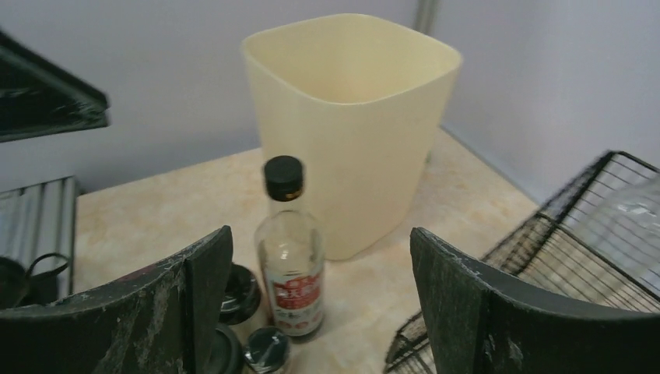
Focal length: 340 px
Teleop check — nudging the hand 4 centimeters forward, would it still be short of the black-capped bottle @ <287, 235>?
yes
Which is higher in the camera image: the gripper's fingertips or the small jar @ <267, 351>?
the gripper's fingertips
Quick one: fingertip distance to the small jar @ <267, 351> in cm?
19.4 centimeters
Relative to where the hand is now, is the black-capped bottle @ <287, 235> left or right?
left
